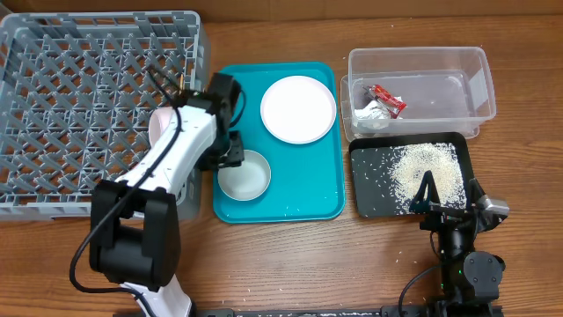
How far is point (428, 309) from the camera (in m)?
0.698
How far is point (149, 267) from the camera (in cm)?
46.9
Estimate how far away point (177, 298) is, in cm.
62.9
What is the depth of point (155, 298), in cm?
54.5
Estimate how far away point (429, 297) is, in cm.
72.1
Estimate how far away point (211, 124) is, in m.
0.590
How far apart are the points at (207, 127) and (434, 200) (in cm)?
39.6
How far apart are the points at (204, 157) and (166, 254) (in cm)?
33.3
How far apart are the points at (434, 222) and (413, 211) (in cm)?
4.6
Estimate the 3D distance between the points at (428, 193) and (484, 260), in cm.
14.2
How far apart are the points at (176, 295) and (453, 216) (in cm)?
46.9
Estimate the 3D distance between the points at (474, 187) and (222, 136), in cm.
47.3
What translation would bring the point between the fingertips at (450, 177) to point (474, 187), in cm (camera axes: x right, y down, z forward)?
4.5, 1.8, 0.2
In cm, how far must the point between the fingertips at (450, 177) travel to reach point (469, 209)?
7.2
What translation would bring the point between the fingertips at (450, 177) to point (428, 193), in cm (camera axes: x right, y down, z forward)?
-6.0, 2.5, -5.4
